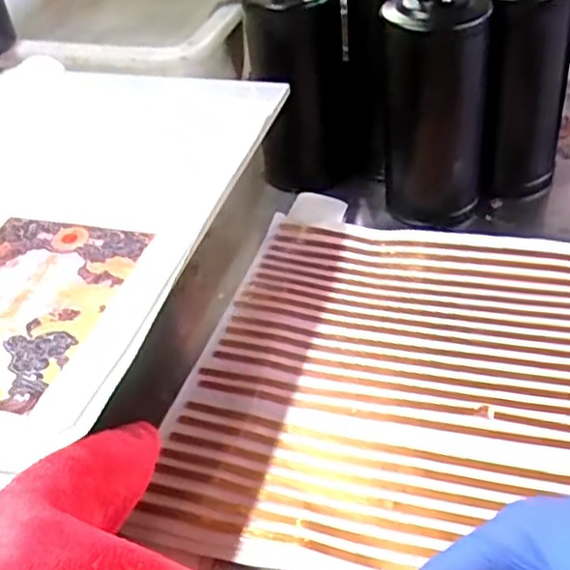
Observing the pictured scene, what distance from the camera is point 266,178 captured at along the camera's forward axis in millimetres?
676

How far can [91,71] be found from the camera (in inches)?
23.80

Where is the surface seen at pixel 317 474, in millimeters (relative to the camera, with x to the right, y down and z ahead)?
(19, 113, 404)

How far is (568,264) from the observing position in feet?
1.69

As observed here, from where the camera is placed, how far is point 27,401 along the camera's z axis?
11.85 inches

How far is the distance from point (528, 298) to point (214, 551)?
0.29 metres

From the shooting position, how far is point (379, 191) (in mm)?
638

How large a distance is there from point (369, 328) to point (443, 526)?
0.17 metres

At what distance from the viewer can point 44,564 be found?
226 millimetres

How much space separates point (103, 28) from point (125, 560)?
931 mm

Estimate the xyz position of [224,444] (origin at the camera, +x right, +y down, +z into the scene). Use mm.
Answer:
(-38, 100, 426)

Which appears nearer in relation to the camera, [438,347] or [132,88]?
[438,347]

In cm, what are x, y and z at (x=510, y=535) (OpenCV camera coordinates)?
(7.7, 8.6, 23.1)

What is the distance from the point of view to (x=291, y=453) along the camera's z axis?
16.49 inches

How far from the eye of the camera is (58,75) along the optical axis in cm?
57.9

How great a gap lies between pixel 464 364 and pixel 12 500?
12.08 inches

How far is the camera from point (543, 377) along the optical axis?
440 millimetres

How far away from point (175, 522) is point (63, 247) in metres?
0.17

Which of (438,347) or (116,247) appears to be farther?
(438,347)

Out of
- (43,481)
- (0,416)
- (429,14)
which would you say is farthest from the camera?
(429,14)

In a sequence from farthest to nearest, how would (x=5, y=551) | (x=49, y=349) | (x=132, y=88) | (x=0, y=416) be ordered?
(x=132, y=88) > (x=49, y=349) > (x=0, y=416) > (x=5, y=551)

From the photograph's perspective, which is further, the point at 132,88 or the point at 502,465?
the point at 132,88

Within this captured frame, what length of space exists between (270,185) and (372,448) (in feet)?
1.09
